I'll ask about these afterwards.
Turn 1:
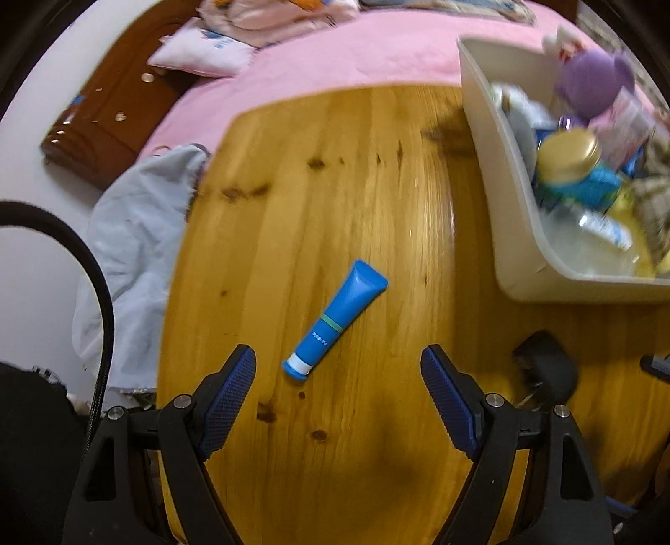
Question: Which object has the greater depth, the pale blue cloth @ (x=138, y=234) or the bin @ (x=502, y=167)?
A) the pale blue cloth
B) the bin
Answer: A

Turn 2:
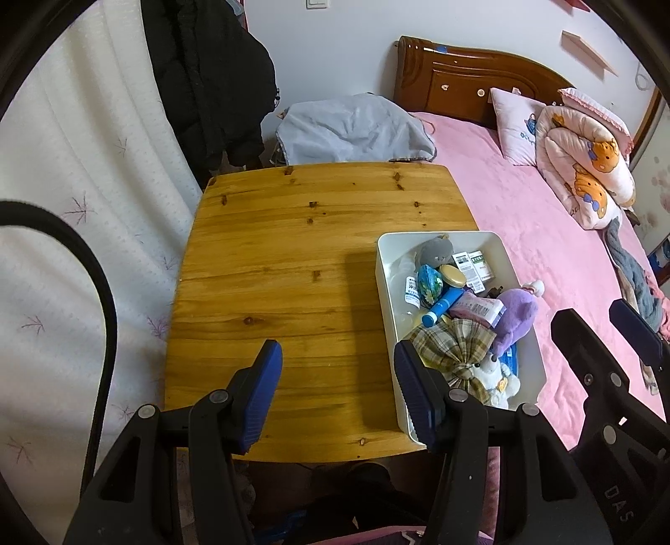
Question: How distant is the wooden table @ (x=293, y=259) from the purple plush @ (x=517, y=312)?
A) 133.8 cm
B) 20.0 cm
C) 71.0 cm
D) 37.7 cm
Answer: D

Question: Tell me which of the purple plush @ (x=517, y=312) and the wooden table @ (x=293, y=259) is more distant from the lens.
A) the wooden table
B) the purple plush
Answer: A

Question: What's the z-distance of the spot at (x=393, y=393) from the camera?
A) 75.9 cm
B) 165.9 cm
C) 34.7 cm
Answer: C

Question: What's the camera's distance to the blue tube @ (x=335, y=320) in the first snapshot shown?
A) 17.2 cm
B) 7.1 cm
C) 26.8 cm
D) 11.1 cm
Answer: A

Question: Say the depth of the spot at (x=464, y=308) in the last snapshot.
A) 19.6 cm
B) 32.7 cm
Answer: B

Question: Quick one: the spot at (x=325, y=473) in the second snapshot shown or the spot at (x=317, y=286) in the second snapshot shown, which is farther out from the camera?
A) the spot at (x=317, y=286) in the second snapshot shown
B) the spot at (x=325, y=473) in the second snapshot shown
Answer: B

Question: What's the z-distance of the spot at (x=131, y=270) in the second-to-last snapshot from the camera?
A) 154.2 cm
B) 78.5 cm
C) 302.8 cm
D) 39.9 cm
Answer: D

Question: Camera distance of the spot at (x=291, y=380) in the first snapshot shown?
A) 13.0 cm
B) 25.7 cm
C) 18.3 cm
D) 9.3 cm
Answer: C

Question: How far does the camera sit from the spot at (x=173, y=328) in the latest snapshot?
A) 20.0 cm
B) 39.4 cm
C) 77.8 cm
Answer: B

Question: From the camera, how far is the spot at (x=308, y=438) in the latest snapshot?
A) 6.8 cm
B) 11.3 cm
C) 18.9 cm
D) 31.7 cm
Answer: D

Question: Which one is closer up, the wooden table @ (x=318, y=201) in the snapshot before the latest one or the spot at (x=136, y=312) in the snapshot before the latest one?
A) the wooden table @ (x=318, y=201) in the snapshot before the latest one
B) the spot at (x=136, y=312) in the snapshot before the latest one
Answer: A

